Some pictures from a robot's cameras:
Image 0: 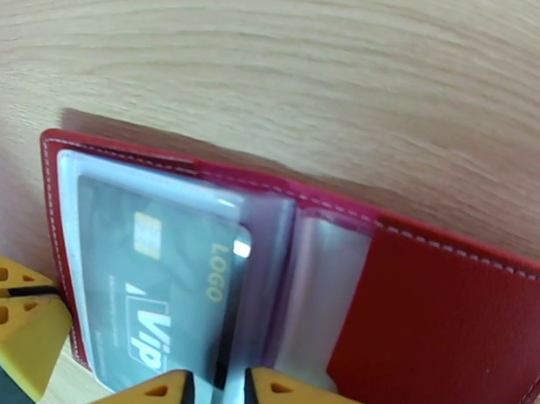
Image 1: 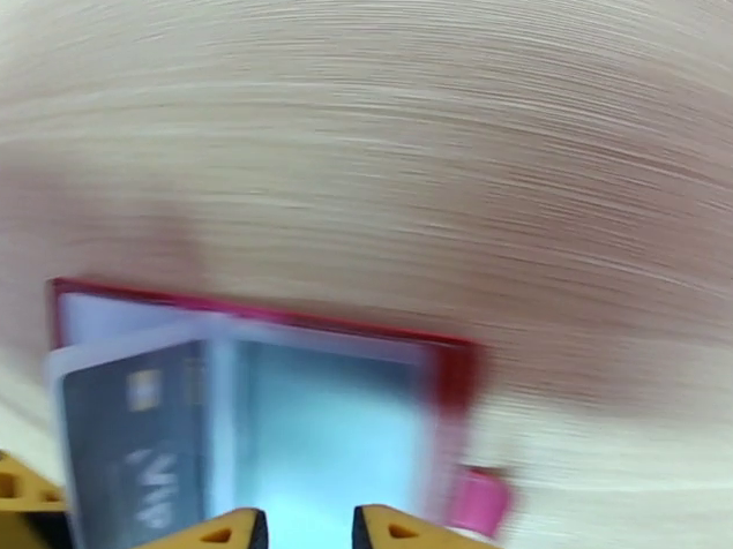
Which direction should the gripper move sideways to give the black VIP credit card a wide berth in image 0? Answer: Right
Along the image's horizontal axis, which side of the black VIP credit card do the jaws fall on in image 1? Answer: Right
